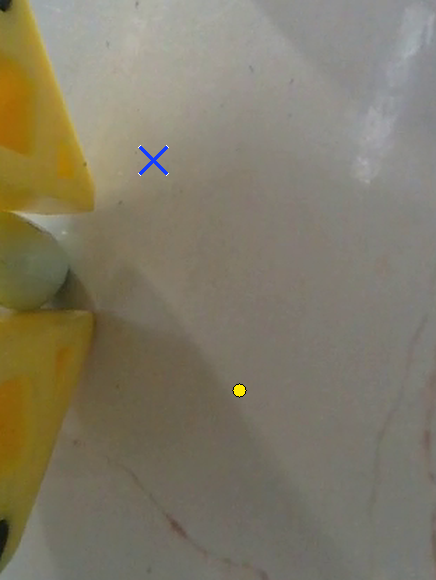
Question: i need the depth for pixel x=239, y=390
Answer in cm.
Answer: 7.1 cm.

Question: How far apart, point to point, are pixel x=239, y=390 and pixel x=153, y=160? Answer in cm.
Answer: 4.0 cm.

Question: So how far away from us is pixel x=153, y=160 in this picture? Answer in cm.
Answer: 8.7 cm.

